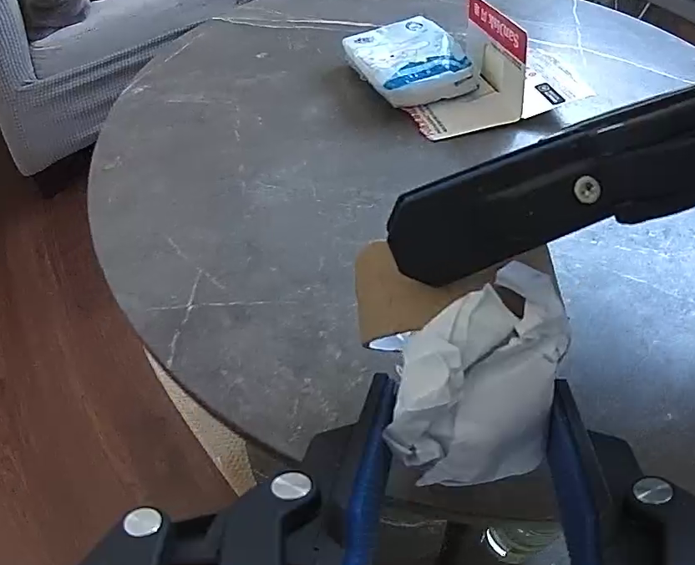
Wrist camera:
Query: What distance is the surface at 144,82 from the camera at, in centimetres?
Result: about 29.4 cm
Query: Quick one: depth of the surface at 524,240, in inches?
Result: about 3.7 in
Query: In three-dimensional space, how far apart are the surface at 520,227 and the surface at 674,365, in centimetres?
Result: about 10.9 cm
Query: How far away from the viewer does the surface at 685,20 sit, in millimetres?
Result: about 904 mm
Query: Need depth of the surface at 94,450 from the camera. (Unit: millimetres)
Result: about 678 mm
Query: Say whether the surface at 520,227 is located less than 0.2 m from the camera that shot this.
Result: yes
